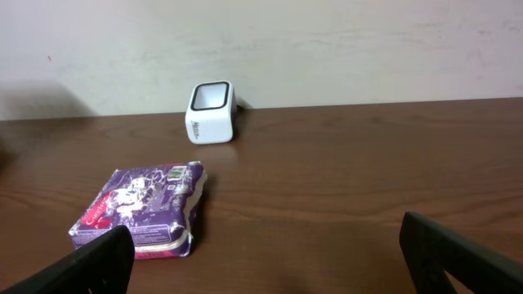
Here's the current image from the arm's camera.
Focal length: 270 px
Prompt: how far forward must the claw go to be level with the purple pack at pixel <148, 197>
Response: About 17.8 centimeters.

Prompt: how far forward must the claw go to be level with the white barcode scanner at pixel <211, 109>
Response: About 40.5 centimeters.

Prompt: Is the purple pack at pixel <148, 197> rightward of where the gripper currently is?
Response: No

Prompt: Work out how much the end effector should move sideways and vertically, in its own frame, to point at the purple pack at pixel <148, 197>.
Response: To center the purple pack at pixel <148, 197> on the tool axis, the gripper moves 12.8 centimeters left and 10.8 centimeters down.

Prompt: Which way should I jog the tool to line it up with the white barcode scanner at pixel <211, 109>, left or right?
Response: It's left for the white barcode scanner at pixel <211, 109>.

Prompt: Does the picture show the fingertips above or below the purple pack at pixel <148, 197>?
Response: The fingertips appear below the purple pack at pixel <148, 197> in the picture.

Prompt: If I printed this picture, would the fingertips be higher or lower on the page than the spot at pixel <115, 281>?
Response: The fingertips are higher in the picture.

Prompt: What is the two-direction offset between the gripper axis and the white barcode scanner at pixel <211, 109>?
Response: Aligning the claw with the white barcode scanner at pixel <211, 109> in the gripper's frame takes 9.2 centimeters left and 7.3 centimeters down.

